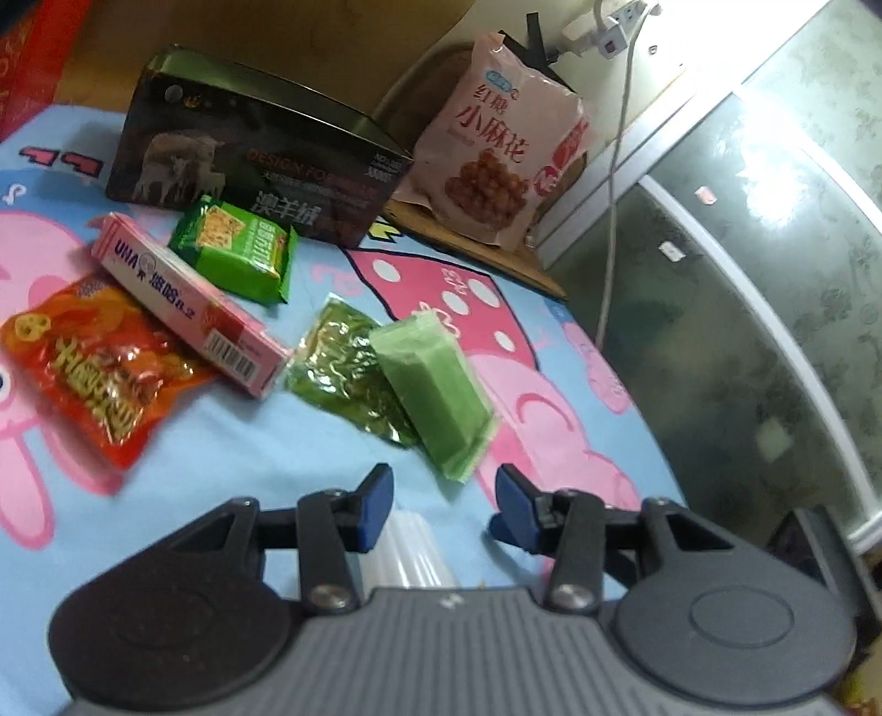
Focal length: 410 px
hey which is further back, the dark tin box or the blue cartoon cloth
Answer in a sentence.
Of the pair the dark tin box and the blue cartoon cloth, the one farther out is the blue cartoon cloth.

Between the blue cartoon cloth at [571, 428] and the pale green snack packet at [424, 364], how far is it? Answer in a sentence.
The distance separating the pale green snack packet at [424, 364] and the blue cartoon cloth at [571, 428] is roughly 0.194 m.

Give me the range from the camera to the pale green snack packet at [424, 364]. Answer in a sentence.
Looking through the camera, the pale green snack packet at [424, 364] is about 0.202 m away.

